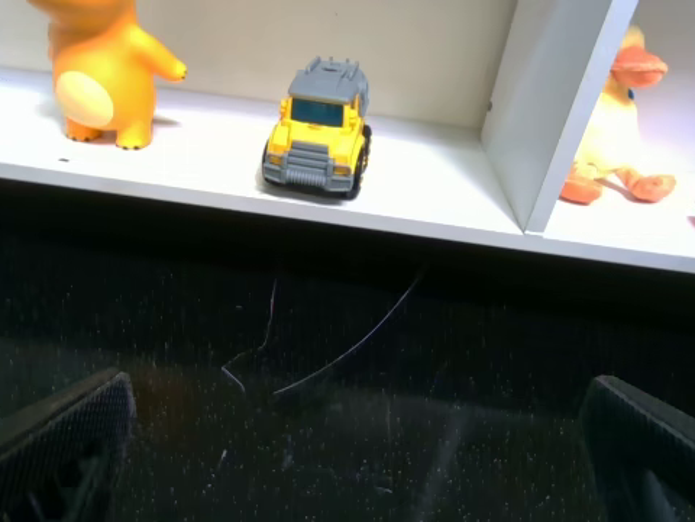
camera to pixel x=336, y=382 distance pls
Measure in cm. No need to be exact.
Approximately 30 cm.
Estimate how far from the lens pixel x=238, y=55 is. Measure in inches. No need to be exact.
Close to 17 in.
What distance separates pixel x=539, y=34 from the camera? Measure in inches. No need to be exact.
Pixel x=539, y=34 sits about 13 in away.
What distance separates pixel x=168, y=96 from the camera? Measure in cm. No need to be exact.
Roughly 43 cm from the viewpoint.
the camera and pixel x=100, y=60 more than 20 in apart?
no
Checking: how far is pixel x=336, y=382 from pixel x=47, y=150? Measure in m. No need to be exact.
My estimate is 0.25 m.
